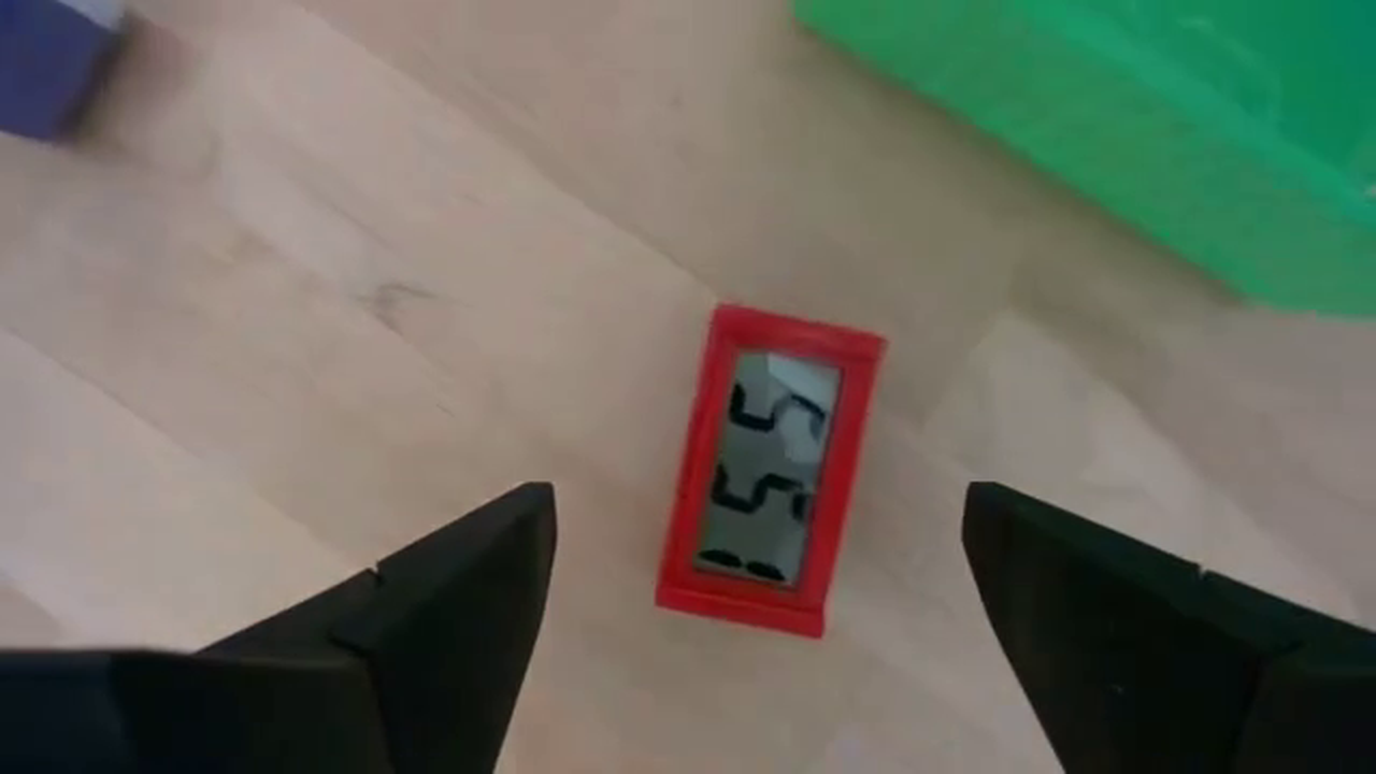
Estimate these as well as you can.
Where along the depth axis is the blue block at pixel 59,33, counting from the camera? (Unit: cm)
About 13.2 centimeters
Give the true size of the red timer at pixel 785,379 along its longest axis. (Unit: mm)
About 61 millimeters
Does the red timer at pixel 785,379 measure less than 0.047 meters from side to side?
Yes
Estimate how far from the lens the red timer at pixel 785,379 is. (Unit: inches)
About 5.6 inches
